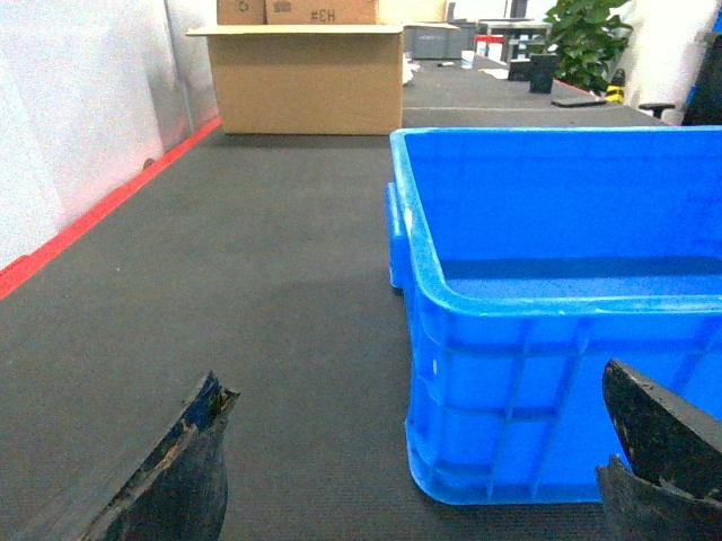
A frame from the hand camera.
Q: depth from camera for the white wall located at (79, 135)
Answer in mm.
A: Its depth is about 743 millimetres.
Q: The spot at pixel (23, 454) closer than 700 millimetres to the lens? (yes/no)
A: yes
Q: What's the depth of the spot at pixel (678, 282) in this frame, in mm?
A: 520 millimetres or so.
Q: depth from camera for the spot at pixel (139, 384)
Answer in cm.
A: Depth: 40.2 centimetres.
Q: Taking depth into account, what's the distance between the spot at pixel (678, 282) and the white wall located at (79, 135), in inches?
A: That's roughly 35.1 inches.
